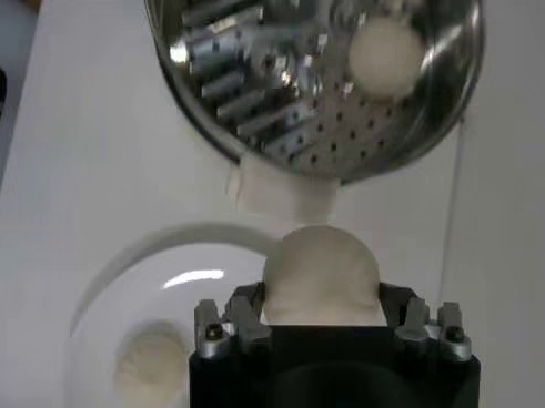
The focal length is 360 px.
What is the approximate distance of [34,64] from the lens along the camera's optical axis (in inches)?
17.95

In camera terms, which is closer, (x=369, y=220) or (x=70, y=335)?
(x=70, y=335)

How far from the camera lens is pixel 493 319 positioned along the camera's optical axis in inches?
18.66

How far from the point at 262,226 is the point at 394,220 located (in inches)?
7.82

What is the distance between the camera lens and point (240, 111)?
13.66 inches

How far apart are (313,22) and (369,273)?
270 millimetres

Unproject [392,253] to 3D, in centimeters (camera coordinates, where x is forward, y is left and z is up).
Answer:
(52.7, -17.9, -7.4)

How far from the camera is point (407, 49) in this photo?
328mm

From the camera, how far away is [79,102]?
18.19 inches

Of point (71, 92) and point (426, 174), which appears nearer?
point (71, 92)

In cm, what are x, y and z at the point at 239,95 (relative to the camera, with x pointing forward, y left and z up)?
(34.7, 3.1, 10.2)

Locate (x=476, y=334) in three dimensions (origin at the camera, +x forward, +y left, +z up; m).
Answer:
(0.482, -0.286, -0.183)

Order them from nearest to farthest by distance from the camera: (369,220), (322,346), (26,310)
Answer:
1. (322,346)
2. (26,310)
3. (369,220)

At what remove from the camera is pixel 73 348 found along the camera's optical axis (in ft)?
1.403

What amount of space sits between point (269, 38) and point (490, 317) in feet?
1.505

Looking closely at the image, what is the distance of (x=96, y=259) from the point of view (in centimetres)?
45.8

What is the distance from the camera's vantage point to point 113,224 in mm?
463

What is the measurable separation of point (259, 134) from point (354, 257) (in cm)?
17.8

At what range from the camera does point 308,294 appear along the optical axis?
8.21 inches

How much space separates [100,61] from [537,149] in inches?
23.44

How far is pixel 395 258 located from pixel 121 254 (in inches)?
14.75

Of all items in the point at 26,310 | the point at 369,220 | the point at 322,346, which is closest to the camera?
the point at 322,346

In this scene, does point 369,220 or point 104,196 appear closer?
point 104,196
